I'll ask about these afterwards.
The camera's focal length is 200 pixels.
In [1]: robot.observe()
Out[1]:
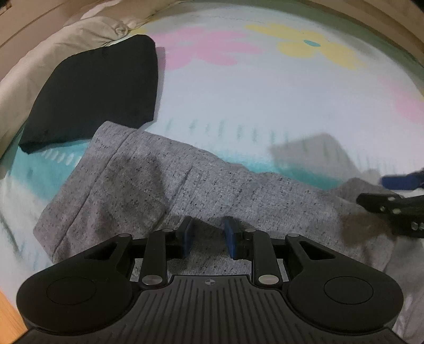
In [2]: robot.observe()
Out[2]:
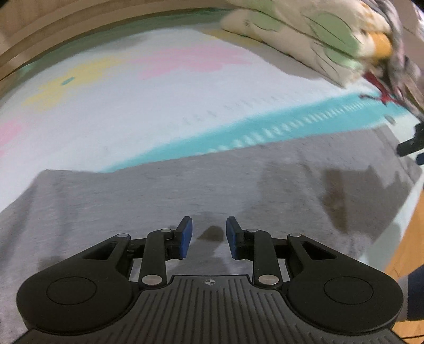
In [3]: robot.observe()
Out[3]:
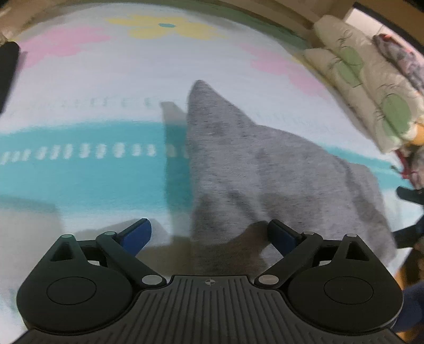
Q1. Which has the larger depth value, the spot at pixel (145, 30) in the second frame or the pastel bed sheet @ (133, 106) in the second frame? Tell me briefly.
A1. It's the spot at pixel (145, 30) in the second frame.

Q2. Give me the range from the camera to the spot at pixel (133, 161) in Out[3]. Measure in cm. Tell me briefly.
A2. Around 18.1cm.

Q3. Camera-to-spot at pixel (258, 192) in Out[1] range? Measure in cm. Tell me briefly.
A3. Estimated at 15.8cm.

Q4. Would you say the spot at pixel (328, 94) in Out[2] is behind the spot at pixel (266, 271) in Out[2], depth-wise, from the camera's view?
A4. yes

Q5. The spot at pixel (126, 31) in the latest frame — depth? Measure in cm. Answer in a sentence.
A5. The camera is 35.1cm from the spot at pixel (126, 31) in the latest frame.

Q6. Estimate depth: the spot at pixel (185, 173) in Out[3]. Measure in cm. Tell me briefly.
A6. It's about 19.1cm away.

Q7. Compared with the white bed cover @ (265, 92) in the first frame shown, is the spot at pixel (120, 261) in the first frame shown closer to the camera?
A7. yes

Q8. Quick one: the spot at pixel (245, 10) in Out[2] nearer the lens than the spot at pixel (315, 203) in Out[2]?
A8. no

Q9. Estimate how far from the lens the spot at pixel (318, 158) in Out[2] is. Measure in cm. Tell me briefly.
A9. Roughly 24.0cm.

